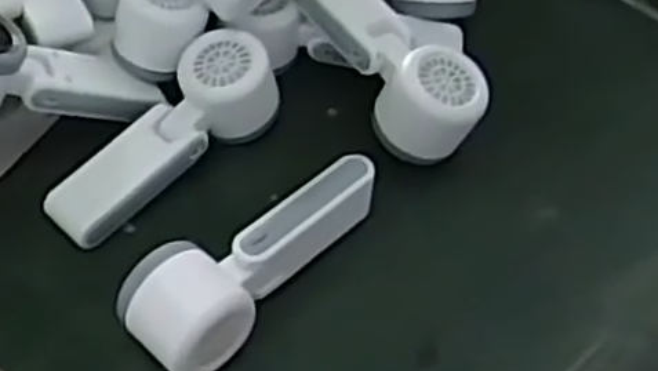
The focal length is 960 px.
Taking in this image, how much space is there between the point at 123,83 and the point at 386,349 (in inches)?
9.27

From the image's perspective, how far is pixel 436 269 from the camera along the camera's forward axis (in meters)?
0.560

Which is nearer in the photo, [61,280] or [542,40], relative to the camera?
[61,280]

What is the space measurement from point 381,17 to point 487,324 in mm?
202

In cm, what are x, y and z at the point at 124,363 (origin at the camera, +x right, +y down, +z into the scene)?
(-11.5, 10.0, 53.0)

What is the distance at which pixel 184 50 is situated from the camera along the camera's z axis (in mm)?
603

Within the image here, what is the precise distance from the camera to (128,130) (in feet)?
1.940

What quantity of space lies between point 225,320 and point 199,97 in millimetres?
159

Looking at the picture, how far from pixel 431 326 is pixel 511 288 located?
0.177 feet

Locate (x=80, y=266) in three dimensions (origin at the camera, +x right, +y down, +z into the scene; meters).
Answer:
(-0.150, 0.049, 0.565)

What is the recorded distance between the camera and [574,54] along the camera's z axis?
65.6 centimetres

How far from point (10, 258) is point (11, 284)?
1.8cm

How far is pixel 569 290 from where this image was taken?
55.8 cm

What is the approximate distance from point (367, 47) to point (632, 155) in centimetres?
17.3

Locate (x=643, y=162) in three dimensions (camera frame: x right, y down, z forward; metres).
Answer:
(0.188, -0.014, 0.594)

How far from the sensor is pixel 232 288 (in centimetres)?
50.2

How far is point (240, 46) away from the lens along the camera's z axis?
594 mm

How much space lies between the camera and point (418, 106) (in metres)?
0.578

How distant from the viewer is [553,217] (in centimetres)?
58.4
